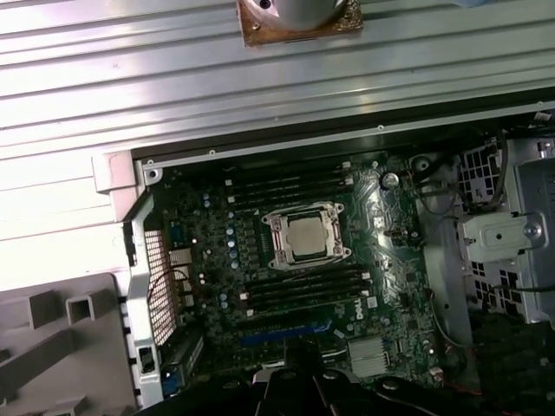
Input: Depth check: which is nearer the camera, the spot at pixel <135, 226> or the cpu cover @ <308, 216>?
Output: The spot at pixel <135, 226> sits closer.
